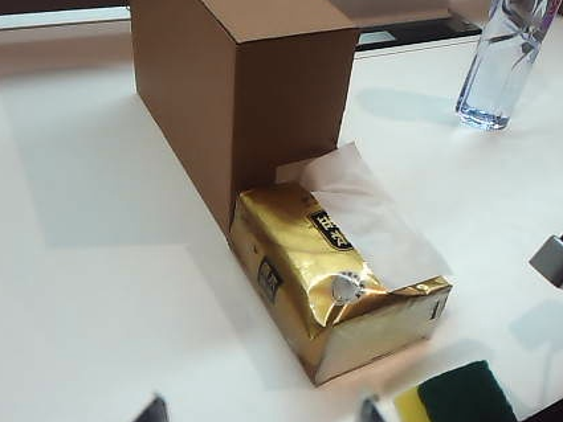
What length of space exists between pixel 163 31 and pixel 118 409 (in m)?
0.29

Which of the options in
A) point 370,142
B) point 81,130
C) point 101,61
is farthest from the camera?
point 101,61

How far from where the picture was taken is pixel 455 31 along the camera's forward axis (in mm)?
853

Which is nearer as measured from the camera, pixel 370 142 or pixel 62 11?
pixel 370 142

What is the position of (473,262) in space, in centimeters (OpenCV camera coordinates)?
(15.9, 4.3, 49.1)

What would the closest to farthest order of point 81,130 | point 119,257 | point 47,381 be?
point 47,381 < point 119,257 < point 81,130

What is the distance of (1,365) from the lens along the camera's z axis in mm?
378

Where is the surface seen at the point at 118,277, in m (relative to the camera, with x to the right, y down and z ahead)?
(-0.115, 0.047, 0.439)

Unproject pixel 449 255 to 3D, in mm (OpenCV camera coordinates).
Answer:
(140, 38, 494)

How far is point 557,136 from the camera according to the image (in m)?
0.66

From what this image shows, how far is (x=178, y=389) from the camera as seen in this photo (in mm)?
378

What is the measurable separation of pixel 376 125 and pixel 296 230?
0.27 m

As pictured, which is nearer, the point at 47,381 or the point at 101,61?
the point at 47,381

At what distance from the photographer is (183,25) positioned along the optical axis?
0.44m

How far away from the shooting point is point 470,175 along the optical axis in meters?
0.58

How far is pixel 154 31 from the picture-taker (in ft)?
1.68

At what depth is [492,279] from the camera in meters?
0.48

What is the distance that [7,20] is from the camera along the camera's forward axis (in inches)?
27.28

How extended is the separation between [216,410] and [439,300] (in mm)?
160

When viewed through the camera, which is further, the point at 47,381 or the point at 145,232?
the point at 145,232

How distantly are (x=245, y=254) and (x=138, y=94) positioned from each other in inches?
10.28

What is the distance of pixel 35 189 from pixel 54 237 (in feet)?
0.19

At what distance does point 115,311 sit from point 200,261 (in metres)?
0.07
